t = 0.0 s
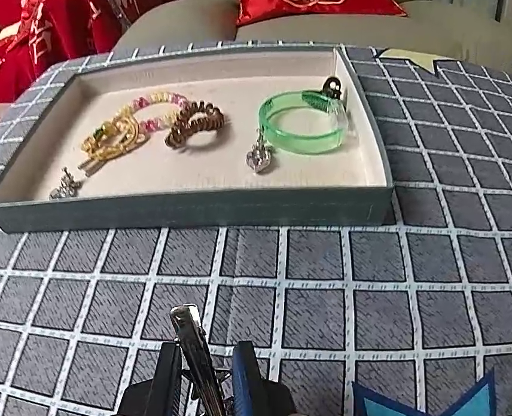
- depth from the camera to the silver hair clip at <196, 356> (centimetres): 11.6
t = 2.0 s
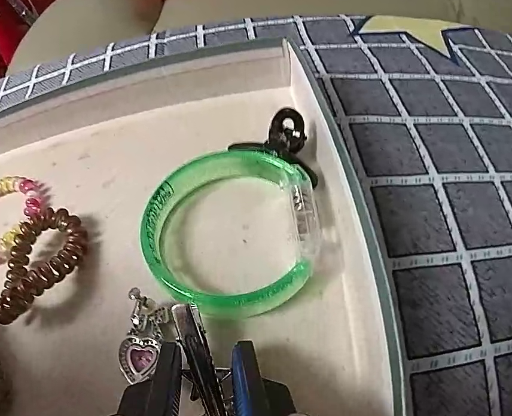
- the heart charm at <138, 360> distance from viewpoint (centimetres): 12.4
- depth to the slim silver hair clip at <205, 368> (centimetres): 11.6
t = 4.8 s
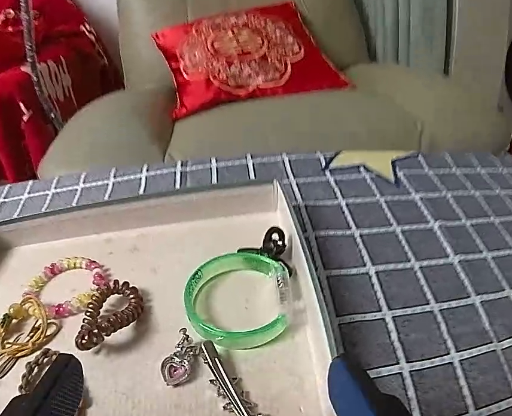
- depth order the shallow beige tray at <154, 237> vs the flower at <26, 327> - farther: shallow beige tray
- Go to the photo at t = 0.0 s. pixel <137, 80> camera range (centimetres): 37.5
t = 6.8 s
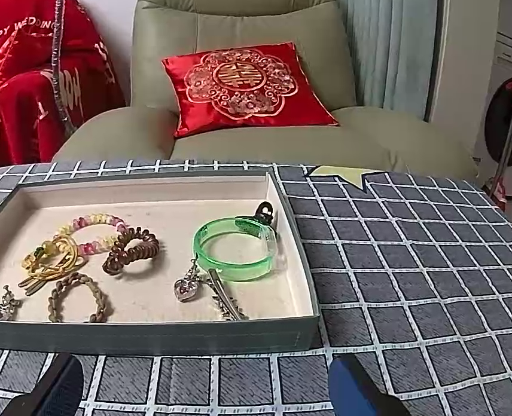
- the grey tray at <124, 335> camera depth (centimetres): 21.0
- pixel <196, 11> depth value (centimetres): 114.6
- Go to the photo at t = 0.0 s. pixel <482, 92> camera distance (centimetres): 36.4
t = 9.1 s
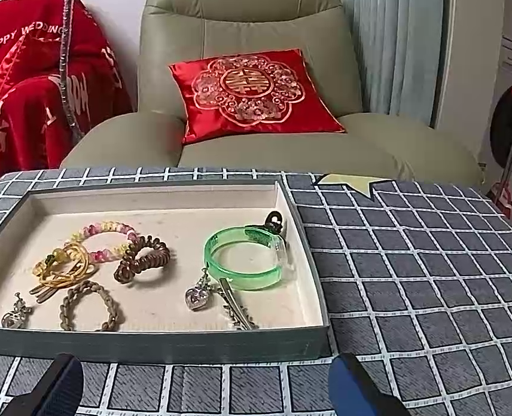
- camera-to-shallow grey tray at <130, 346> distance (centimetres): 21.4
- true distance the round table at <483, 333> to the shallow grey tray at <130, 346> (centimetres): 28.9
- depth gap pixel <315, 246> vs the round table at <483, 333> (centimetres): 9.4
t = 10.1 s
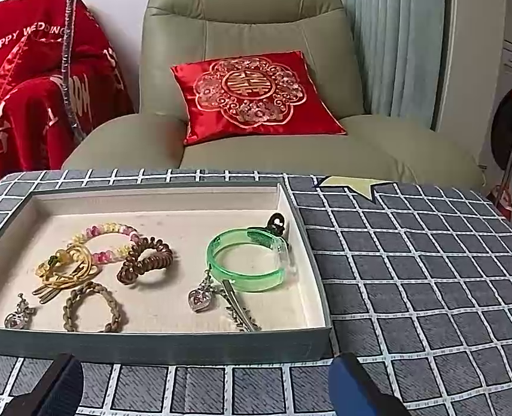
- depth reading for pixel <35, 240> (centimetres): 34.0
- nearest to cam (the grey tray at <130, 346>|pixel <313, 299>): grey tray at <130, 346>
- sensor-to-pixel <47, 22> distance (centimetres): 121.3
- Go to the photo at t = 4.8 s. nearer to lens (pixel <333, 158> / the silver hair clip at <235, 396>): silver hair clip at <235, 396>
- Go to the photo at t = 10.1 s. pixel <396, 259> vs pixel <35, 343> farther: pixel <396, 259>
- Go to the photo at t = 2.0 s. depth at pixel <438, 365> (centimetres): 11.9
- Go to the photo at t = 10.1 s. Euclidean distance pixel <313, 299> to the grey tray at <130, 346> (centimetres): 13.8
